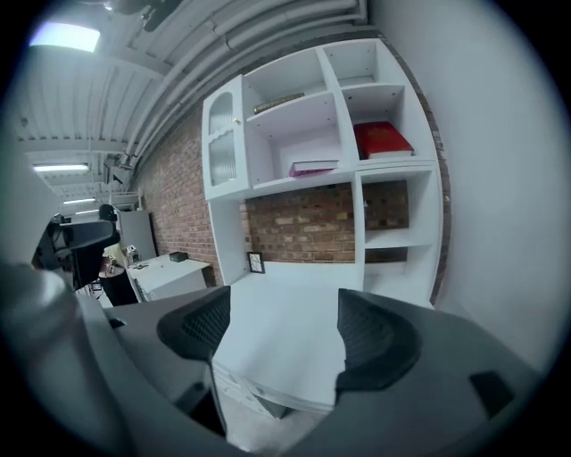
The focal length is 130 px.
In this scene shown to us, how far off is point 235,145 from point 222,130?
0.139 metres

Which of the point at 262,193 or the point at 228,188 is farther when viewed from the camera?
the point at 262,193

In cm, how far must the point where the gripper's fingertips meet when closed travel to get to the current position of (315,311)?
48.4

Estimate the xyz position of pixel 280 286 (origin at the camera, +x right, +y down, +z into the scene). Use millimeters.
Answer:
(-8, 331, 687)

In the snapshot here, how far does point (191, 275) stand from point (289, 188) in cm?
110.4

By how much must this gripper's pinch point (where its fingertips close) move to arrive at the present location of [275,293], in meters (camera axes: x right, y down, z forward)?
(-0.028, 0.288, 0.528)

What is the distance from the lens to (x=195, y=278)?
3.481 ft

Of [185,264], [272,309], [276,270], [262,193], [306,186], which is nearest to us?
[272,309]

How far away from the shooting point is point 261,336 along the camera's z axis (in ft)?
1.240

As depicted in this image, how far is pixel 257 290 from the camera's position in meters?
0.675

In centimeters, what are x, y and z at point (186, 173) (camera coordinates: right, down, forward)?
(-100.0, -54.2, 120.1)

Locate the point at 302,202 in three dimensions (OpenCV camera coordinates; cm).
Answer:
(12.3, -13.7, 78.8)

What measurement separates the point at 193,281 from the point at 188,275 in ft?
0.257

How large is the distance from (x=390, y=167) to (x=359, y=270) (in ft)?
1.204

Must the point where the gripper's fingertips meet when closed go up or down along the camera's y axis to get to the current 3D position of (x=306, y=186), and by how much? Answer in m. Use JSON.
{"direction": "up", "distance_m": 0.246}

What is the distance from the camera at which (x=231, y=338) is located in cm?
36.9

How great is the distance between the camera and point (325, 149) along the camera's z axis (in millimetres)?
626

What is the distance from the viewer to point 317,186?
29.14 inches

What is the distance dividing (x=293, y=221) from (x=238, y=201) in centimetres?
38.8

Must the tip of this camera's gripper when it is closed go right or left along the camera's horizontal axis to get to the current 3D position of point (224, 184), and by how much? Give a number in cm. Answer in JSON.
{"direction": "left", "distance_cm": 26.2}

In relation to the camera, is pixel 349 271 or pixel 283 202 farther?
pixel 283 202

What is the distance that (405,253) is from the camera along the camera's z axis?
577 mm

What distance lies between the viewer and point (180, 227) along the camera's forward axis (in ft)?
4.527

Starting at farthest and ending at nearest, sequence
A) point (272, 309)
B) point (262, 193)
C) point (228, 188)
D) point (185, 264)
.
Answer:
point (185, 264) → point (262, 193) → point (228, 188) → point (272, 309)

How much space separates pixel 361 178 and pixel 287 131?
0.469 meters

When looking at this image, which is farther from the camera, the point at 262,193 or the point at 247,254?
the point at 247,254

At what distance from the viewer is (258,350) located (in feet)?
1.064
